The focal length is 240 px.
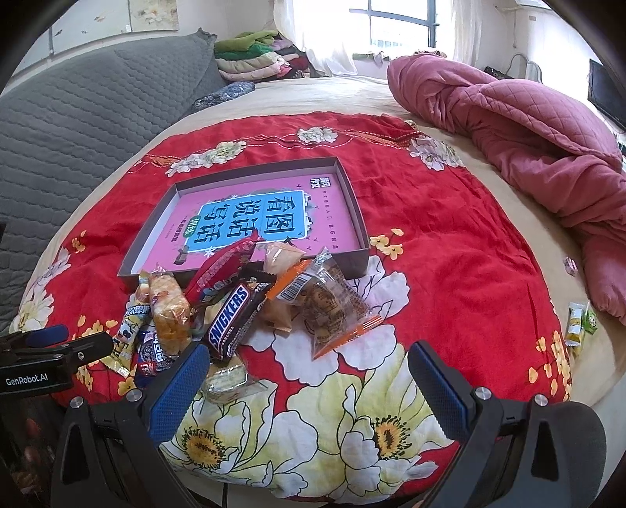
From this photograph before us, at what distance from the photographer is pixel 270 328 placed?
21.6 cm

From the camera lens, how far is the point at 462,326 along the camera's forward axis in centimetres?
19.7

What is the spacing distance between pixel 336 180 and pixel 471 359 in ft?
1.04

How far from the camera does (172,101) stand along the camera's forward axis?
836mm

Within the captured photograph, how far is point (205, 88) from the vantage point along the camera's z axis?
1086mm

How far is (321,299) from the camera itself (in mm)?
186

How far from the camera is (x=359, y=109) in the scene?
677mm

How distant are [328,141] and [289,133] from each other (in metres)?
0.11

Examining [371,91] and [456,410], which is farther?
[371,91]

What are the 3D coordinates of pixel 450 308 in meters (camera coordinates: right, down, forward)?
(0.140, 0.035, 0.209)

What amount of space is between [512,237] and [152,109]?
132.7cm

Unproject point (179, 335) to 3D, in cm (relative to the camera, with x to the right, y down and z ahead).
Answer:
(-10.4, 4.9, 16.6)

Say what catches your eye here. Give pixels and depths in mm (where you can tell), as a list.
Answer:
- red floral blanket [449, 242]: 273 mm
- bright window [403, 19]
- shallow box [361, 222]: 256 mm
- beige bed [344, 93]: 862 mm

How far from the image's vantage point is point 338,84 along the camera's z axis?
104.4 cm

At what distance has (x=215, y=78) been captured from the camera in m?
1.19

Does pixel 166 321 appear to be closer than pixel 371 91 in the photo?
Yes

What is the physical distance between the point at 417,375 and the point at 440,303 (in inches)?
5.32

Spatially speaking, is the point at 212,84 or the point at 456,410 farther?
the point at 212,84
